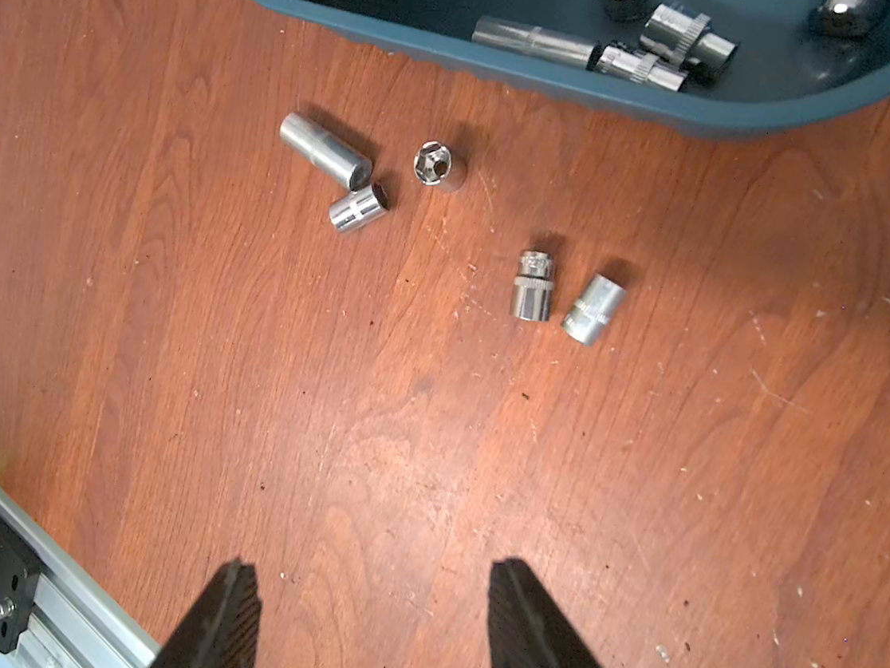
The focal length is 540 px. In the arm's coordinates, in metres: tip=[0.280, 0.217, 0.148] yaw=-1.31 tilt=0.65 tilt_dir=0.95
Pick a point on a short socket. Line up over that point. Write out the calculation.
Short socket: pixel (589, 315)
Going straight down, the gripper lands at: (532, 433)
Error right in the picture: about 0.023 m
Error up in the picture: about 0.045 m
Picture right, in the arm's axes = (cos(yaw), sin(yaw)) = (cos(-1.31), sin(-1.31)) = (0.258, -0.966)
Picture up, in the arm's axes = (-sin(yaw), cos(yaw)) = (0.966, 0.258)
Move = error right * picture right + error up * picture up = 0.023 * (0.258, -0.966) + 0.045 * (0.966, 0.258) = (0.049, -0.011) m
Target = tip + move = (0.280, 0.217) + (0.049, -0.011) = (0.329, 0.206) m
Distance to move = sqrt(0.049^2 + (-0.011)^2) = 0.050 m
Lined up to begin with (within 0.02 m)? 0.050 >= 0.02, so no
